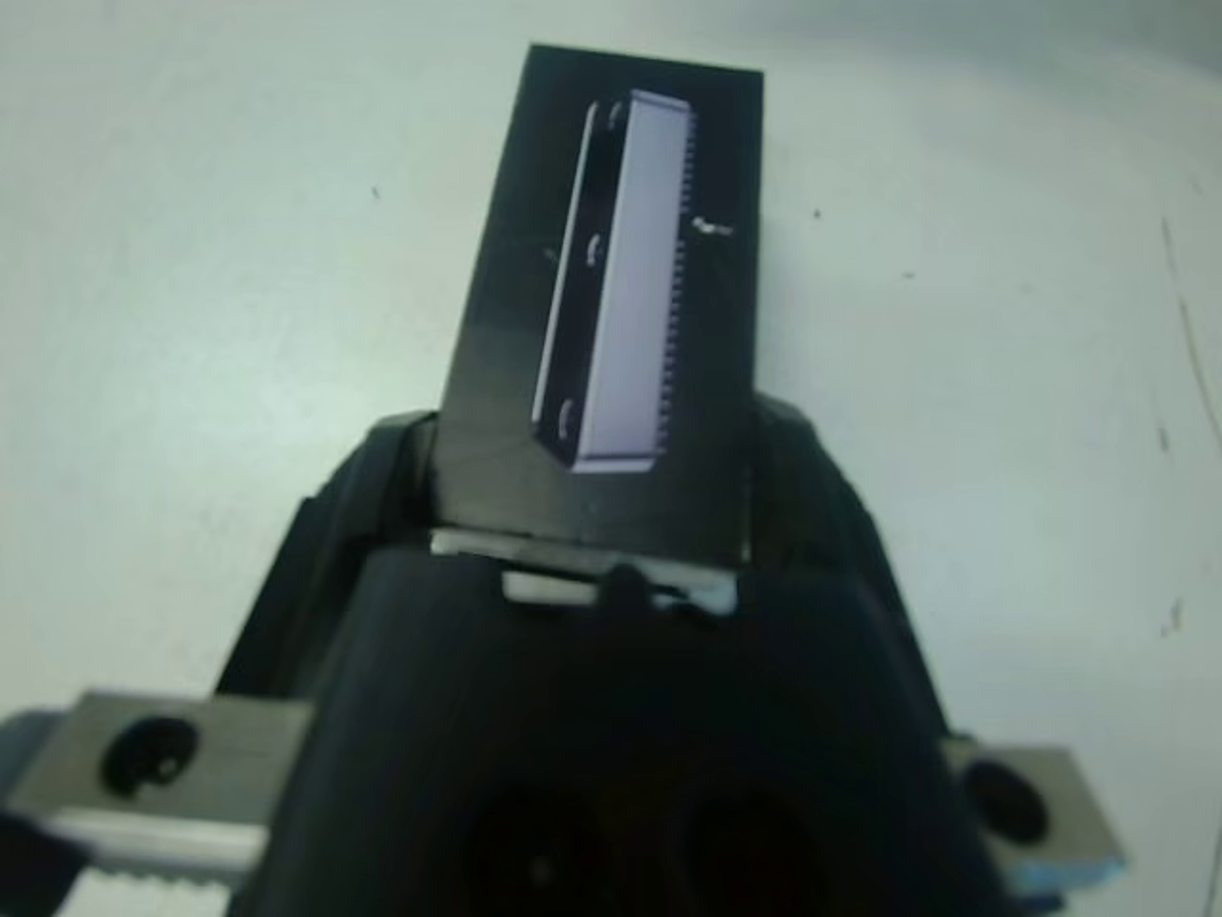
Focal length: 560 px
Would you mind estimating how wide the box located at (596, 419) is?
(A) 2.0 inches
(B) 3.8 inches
A
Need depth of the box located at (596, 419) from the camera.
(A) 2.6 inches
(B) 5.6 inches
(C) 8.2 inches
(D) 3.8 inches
D
